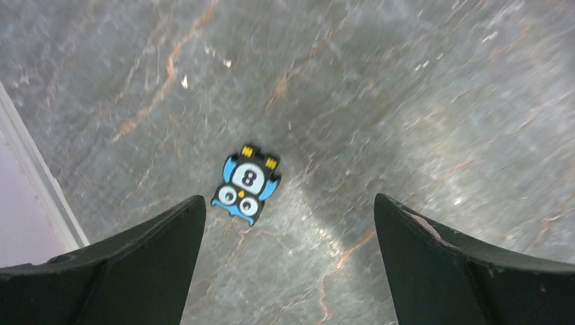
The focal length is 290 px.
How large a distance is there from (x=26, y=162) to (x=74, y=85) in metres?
0.106

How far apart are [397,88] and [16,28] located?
39.2 centimetres

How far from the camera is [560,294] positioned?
0.158ft

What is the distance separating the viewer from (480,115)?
0.265 m

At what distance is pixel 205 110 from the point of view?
0.292 m

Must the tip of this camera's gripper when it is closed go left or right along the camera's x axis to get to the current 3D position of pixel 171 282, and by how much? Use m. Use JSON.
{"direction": "left", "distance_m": 0.042}

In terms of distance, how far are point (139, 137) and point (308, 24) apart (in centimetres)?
20.4

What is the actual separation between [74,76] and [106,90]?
0.038m

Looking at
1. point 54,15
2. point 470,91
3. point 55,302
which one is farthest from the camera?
point 54,15

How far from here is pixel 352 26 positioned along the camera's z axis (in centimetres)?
26.8

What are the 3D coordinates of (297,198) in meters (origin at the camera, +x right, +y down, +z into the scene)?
(0.005, 0.034, 0.292)

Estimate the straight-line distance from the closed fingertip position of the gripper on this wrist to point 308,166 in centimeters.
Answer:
14.0

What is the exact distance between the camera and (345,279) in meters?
0.296

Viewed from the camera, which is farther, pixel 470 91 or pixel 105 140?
pixel 105 140

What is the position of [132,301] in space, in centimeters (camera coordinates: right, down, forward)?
(-4.4, 3.8, 8.1)

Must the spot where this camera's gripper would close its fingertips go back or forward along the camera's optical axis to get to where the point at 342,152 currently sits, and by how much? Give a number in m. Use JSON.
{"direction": "forward", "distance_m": 0.133}

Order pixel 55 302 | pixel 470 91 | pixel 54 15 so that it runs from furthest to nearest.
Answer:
pixel 54 15 → pixel 470 91 → pixel 55 302

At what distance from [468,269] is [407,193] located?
0.222 metres

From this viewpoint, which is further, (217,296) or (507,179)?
(217,296)

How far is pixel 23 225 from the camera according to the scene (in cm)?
33.4

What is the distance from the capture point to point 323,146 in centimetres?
28.3

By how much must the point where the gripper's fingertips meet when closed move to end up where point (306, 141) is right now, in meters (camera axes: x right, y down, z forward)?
(0.016, -0.040, 0.135)

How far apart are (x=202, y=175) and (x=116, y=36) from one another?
0.164 metres

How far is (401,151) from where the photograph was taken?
0.276 m

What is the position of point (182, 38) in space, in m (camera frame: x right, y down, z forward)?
(-0.108, -0.123, 0.286)

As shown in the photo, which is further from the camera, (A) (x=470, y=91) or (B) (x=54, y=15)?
(B) (x=54, y=15)

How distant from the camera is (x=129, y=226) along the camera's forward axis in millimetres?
315
